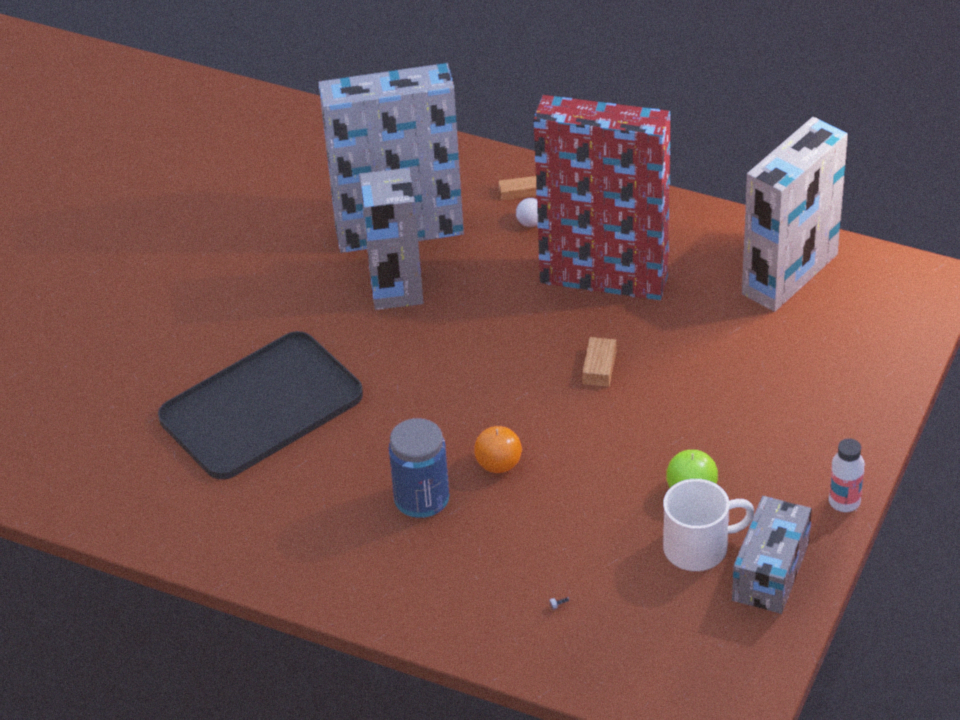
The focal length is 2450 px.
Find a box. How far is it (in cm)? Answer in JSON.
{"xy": [793, 213], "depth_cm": 343.9}
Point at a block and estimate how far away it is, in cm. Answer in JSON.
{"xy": [517, 188], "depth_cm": 373.0}
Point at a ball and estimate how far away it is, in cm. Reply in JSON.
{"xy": [527, 212], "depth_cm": 366.3}
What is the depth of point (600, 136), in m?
3.38
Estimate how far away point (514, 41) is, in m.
5.36
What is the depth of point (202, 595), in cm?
322.9
